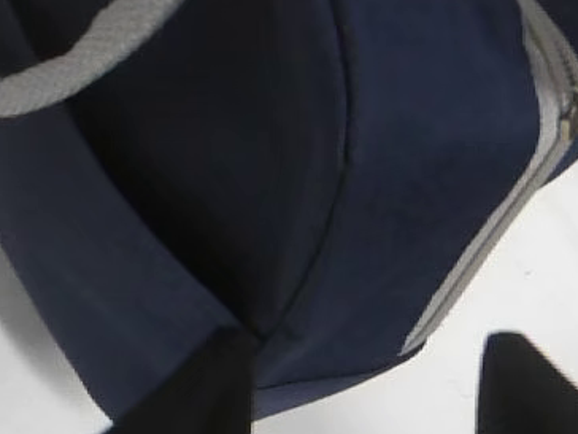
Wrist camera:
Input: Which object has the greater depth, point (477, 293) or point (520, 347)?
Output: Point (477, 293)
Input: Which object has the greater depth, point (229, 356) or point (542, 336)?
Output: Point (542, 336)
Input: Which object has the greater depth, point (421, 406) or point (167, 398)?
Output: Point (421, 406)
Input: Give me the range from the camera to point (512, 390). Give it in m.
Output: 0.099 metres
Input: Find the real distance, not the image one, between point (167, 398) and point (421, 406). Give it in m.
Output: 0.302 metres
